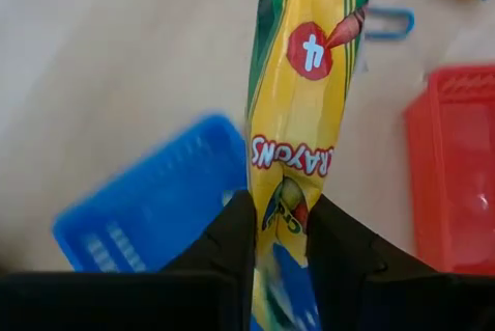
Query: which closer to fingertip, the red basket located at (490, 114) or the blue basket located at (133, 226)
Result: the blue basket
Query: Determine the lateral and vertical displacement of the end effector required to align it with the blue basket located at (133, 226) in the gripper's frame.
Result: left by 3.3 inches, down by 2.7 inches
